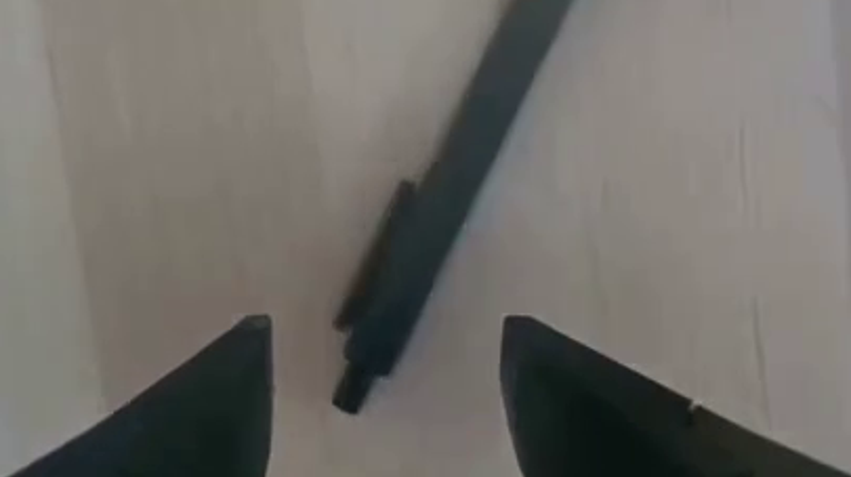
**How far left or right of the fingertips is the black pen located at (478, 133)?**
right: 1.6 centimetres

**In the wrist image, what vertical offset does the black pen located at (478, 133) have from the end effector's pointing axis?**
up: 3.0 centimetres

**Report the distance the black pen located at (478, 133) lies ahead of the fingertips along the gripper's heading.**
2.5 centimetres

